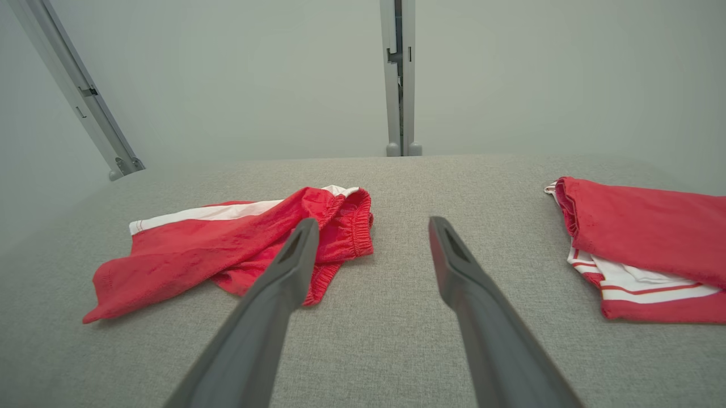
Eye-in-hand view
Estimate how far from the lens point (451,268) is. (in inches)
Roughly 3.3 in from the viewpoint.
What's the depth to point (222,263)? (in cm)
About 28.5 cm from the camera.
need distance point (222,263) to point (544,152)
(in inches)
The distance is about 34.6 in.
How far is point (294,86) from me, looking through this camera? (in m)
The depth is 0.820 m.
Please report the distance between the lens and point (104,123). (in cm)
93.6 cm, roughly.
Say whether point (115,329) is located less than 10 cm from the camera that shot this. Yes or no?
no
